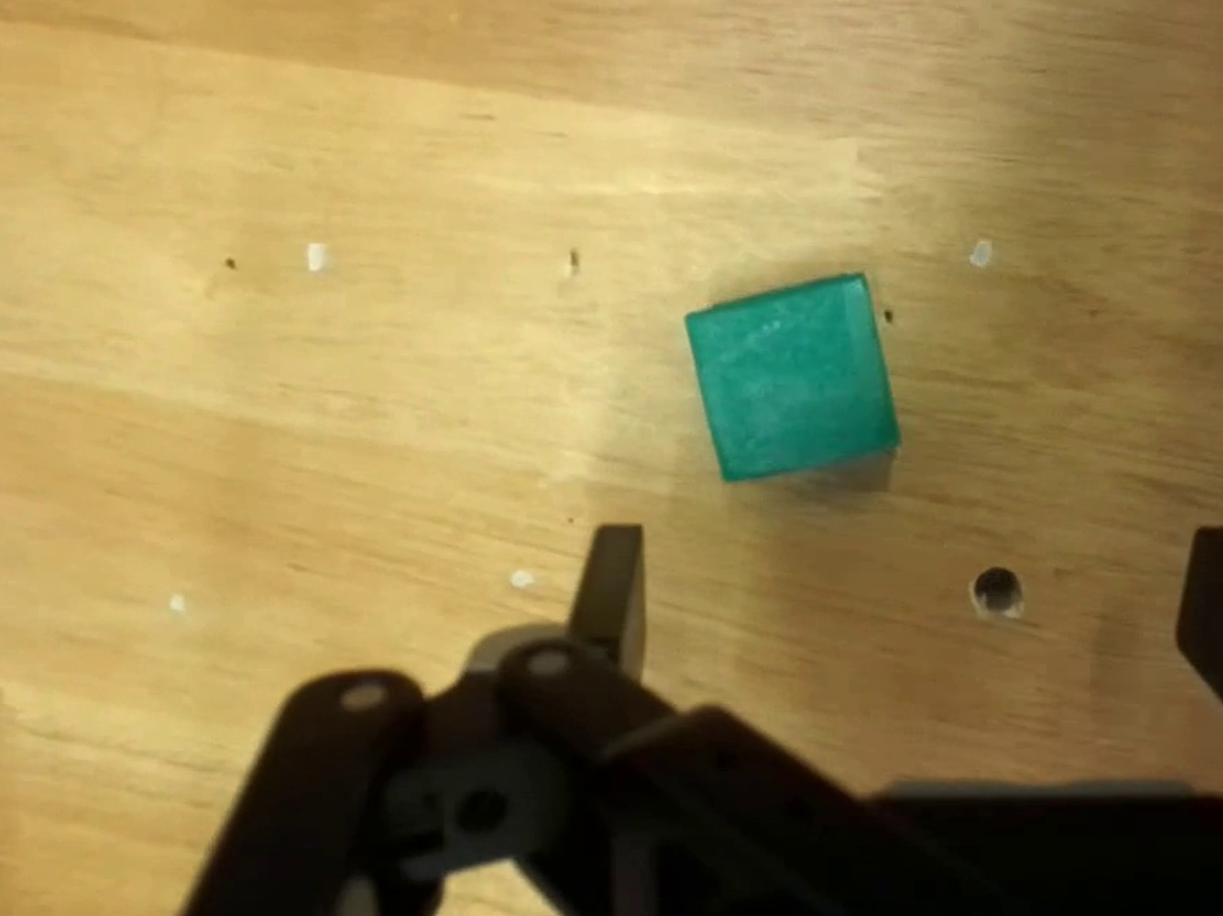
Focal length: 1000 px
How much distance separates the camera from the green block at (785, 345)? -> Approximately 18.2 centimetres.
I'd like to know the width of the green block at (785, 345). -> Approximately 3.4 centimetres.
